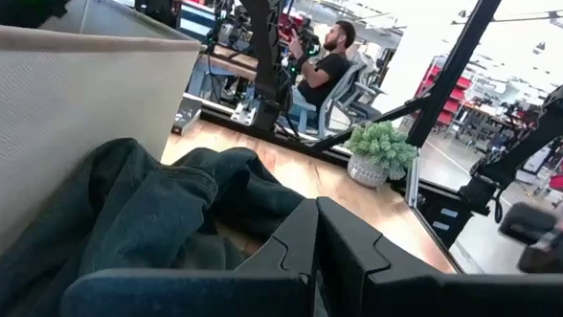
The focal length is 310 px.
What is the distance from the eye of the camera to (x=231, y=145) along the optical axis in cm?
70.8

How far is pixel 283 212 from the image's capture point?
35.7 centimetres

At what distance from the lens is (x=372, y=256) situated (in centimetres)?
6.4

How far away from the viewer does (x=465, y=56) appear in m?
0.738

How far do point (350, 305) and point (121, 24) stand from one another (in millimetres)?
386

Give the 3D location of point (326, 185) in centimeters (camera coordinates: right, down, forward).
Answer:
(9.9, 6.0, 69.2)

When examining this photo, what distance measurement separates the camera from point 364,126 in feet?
2.577

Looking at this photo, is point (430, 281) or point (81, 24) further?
point (81, 24)

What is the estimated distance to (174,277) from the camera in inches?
1.40

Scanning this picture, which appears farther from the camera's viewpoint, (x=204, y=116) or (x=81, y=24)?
(x=204, y=116)

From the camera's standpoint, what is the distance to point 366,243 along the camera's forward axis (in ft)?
0.229

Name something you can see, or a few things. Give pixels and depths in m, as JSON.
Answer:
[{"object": "table", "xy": [302, 176], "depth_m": 0.687}]

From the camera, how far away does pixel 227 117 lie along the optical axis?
823mm

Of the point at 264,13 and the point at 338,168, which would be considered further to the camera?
the point at 338,168

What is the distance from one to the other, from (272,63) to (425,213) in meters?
0.612

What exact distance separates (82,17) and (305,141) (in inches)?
24.08

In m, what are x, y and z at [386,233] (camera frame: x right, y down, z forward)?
(0.198, 0.141, 0.582)

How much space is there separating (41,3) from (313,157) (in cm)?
66.6
